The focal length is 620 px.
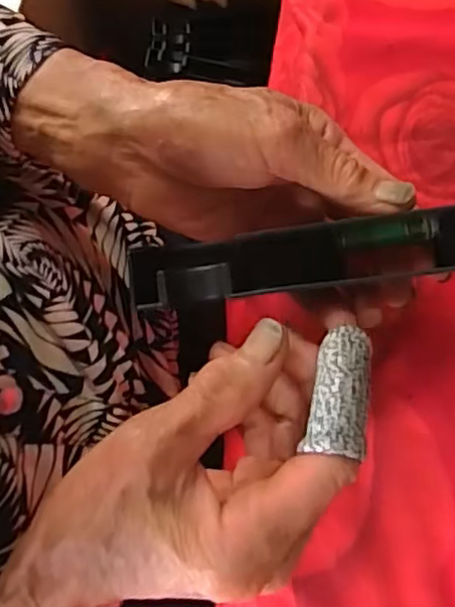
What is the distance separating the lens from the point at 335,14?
0.339 metres

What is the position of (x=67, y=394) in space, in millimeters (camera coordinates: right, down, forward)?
(-73, 40, 313)

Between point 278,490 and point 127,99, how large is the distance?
0.501 feet

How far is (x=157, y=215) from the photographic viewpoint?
26.0 cm

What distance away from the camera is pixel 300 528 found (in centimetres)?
20.6

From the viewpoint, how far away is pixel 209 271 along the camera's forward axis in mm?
252

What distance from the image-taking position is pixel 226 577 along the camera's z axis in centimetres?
19.9

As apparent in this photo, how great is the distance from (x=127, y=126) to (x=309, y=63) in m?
0.141

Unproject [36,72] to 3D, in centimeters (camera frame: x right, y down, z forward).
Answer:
(-8.0, -9.9, 26.4)

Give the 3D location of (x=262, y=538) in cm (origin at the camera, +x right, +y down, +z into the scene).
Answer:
(1.2, 7.0, 20.0)

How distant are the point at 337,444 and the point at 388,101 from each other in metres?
0.203

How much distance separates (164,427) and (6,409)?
0.288 feet

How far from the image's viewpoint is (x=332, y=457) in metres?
0.204

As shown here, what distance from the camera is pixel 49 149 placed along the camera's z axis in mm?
270

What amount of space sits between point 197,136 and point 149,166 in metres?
0.025

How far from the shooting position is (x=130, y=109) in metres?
0.239

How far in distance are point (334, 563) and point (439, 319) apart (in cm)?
12.2

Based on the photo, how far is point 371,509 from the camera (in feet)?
0.980
